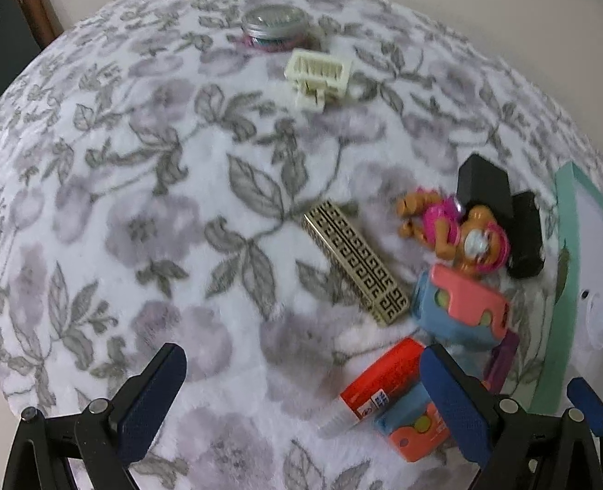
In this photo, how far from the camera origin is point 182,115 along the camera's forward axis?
0.20 meters

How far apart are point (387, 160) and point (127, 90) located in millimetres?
254

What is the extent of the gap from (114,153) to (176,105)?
2.57 inches

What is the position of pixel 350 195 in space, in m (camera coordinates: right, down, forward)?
(0.032, -0.033, 0.185)

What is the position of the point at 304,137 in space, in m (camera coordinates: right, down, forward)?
(0.003, -0.079, 0.198)

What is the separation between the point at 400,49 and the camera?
254mm

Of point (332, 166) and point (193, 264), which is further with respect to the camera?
point (332, 166)

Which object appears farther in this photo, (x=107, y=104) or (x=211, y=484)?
(x=107, y=104)

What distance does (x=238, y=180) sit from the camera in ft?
0.60

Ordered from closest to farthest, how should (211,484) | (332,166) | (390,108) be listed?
(211,484) → (332,166) → (390,108)

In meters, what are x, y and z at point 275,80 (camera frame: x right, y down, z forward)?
(-0.022, -0.145, 0.219)

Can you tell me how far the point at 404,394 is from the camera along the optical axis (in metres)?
0.14

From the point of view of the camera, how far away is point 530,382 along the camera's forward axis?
0.485 feet

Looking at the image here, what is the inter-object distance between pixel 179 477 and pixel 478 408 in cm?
16.9

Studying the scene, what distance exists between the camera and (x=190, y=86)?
21.3 cm

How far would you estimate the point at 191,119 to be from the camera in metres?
0.20

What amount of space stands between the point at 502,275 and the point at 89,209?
317 millimetres

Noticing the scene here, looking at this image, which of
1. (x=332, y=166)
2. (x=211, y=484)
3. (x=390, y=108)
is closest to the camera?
(x=211, y=484)

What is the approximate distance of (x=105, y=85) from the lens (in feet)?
0.71

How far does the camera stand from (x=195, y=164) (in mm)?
185

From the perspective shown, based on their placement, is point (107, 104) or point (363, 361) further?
point (107, 104)

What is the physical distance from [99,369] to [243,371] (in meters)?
0.10

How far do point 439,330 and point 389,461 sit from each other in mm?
88
